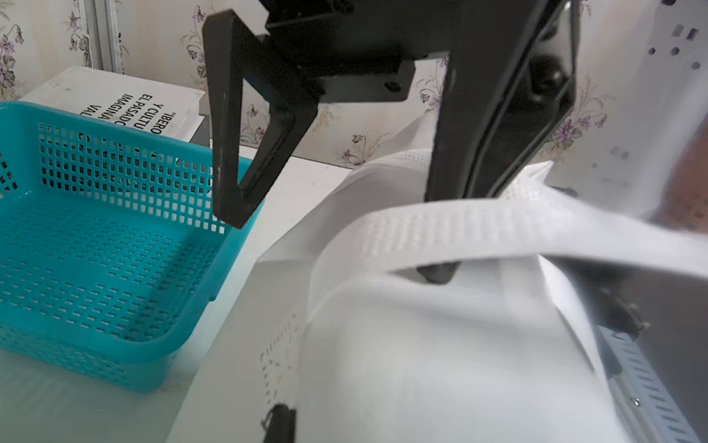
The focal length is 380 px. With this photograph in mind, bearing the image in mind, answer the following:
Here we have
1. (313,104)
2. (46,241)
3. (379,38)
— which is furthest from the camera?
(46,241)

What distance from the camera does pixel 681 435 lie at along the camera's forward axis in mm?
443

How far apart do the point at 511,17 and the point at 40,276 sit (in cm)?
46.5

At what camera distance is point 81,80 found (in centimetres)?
53.9

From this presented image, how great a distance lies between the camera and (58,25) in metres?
0.566

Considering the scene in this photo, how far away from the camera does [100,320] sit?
0.350 metres

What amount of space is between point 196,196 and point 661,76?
0.476 m

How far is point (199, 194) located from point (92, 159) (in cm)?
14.2

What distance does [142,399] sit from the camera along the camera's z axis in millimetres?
313

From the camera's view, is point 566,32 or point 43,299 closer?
point 566,32

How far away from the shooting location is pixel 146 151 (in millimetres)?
437

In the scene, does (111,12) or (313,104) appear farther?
(111,12)

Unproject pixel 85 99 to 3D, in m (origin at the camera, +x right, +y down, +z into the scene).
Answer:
(-0.387, -0.164, 0.504)

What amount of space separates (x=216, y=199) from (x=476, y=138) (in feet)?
0.308

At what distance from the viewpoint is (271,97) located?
17.2 centimetres

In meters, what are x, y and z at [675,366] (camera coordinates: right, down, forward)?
(0.374, 0.159, 0.518)

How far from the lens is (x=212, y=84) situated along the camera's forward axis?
14.2cm
